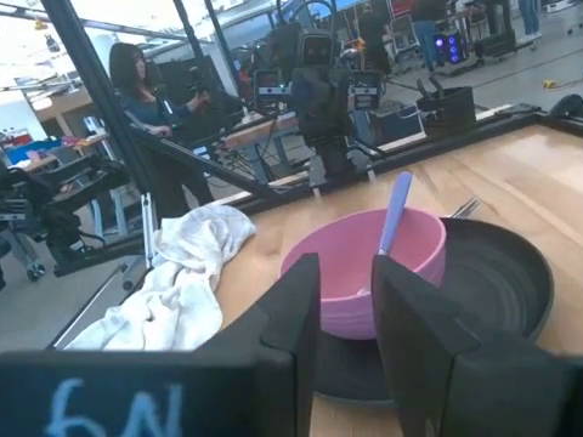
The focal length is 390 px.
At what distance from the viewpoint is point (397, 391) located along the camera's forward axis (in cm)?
8.4

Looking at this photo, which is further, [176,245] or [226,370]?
[176,245]

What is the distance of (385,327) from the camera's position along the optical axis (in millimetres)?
90

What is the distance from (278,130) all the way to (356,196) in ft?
4.544

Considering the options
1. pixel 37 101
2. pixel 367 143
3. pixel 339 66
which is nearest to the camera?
pixel 339 66

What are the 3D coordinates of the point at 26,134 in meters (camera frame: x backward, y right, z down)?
(-4.328, -2.846, -0.908)

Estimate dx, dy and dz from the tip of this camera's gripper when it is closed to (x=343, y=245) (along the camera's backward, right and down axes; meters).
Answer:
(-0.302, 0.039, 0.010)

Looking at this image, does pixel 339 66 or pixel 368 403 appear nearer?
pixel 368 403

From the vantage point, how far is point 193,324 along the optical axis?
1.544ft

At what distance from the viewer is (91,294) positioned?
73.1 cm

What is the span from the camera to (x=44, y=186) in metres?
0.811

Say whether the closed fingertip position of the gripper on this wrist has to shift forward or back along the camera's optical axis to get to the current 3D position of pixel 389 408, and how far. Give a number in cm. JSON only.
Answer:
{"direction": "forward", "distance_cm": 16.7}

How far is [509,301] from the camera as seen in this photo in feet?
1.013

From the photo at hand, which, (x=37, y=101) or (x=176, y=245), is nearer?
(x=176, y=245)

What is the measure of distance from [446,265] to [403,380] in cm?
33.6

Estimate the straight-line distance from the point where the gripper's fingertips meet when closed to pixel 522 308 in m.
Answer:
0.250

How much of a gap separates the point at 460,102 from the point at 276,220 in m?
0.436

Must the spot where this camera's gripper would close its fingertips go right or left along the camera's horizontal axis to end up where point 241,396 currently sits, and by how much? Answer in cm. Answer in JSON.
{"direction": "left", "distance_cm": 2.0}

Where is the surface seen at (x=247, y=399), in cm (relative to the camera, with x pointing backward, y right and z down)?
(-4.0, -0.4, 1.8)

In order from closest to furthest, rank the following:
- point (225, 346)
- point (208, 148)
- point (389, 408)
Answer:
point (225, 346)
point (389, 408)
point (208, 148)

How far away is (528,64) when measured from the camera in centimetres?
455.6

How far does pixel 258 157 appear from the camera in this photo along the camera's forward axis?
2.108m

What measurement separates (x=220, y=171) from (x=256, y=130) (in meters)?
1.289

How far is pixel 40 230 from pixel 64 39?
0.383 m

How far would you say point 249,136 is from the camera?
2.016m

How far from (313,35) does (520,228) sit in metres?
0.381

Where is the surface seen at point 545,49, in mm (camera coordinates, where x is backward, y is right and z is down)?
(-4643, 3120, -2078)
